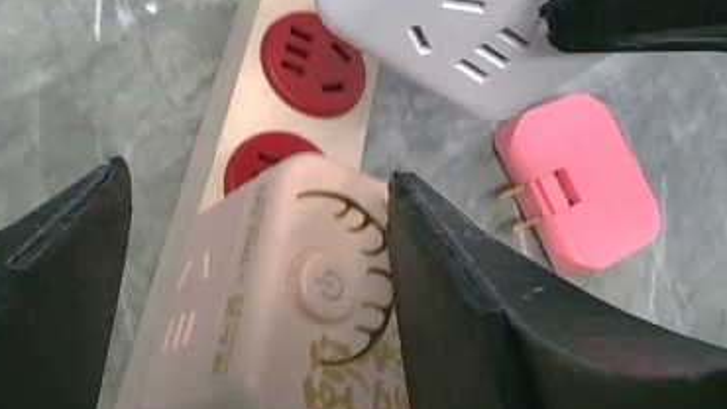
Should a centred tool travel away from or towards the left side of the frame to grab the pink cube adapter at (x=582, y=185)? away from
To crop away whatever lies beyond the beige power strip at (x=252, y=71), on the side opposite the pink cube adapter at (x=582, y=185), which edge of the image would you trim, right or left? left
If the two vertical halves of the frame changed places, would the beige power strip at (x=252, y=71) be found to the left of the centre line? no
